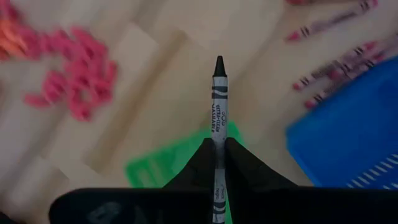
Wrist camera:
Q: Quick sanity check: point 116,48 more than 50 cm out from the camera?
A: no
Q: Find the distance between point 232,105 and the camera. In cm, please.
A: Close to 23.0 cm.
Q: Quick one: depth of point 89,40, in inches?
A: Roughly 8.7 in.
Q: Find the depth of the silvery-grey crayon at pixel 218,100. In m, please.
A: About 0.096 m.
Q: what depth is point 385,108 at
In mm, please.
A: Close to 218 mm.
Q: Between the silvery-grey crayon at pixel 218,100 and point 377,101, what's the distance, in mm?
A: Somewhere around 222 mm.
